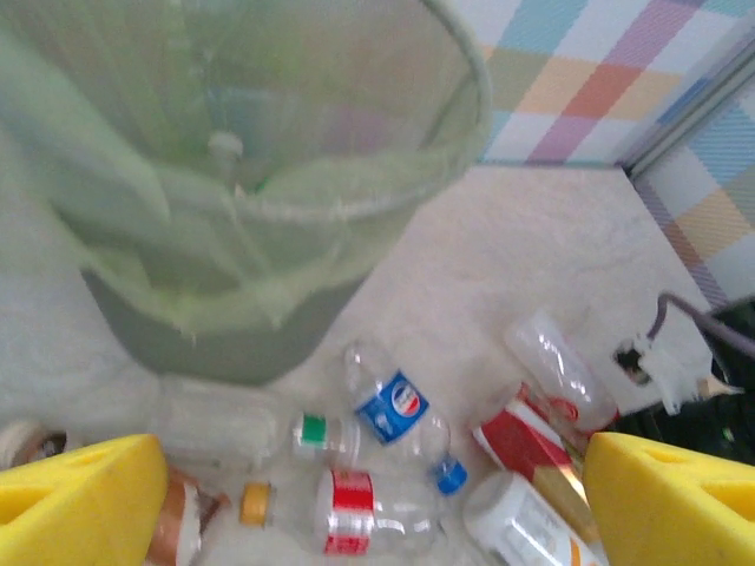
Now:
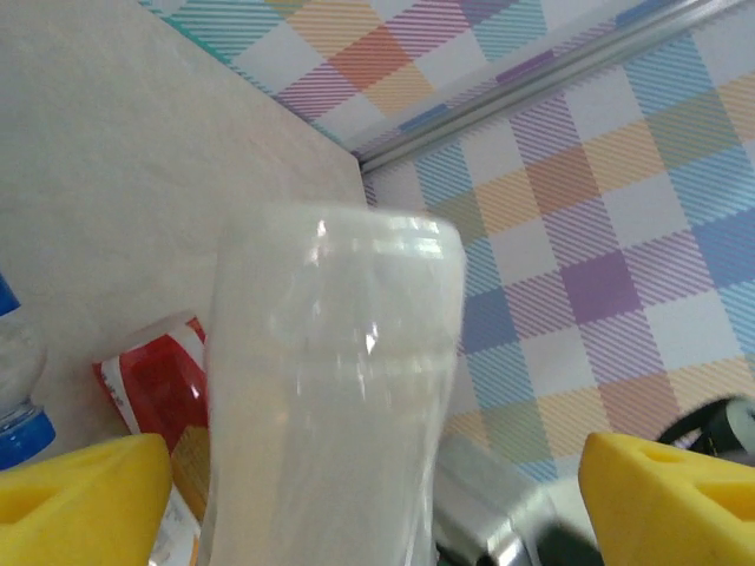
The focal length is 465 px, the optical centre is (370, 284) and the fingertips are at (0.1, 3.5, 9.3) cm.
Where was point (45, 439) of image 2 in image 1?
[463, 477]
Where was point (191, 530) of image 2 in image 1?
[566, 533]
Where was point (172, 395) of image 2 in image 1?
[519, 446]
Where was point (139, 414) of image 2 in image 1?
[502, 459]
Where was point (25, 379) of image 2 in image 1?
[444, 444]
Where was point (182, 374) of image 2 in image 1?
[520, 432]
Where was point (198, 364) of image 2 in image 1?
[529, 424]
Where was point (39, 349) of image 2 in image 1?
[445, 427]
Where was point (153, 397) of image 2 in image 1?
[508, 449]
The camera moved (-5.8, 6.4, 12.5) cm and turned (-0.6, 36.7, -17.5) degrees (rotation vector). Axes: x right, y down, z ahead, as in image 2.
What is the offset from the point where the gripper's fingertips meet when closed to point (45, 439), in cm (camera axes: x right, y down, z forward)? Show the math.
Same point in image 1: (463, 477)
Lens distortion: small, but the shift is too small to rely on once the turn is undone
Depth by eye ≈ 23.6 cm
Right of the camera ≈ -16.8 cm
Down from the camera ≈ 8.0 cm
Offset = (right, down, depth) - fingertips = (-16.8, 8.0, 23.6) - (0.1, 3.5, 9.3) = (-16.9, 4.5, 14.3) cm
Would the fingertips close on that exact spot? no
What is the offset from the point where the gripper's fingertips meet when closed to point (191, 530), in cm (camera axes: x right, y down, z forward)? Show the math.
Same point in image 1: (566, 533)
Lens distortion: small, but the shift is too small to rely on once the turn is undone
Depth by eye ≈ 25.3 cm
Right of the camera ≈ -9.9 cm
Down from the camera ≈ 13.5 cm
Offset = (right, down, depth) - fingertips = (-9.9, 13.5, 25.3) - (0.1, 3.5, 9.3) = (-10.0, 10.0, 16.0) cm
Would the fingertips close on that exact spot? no
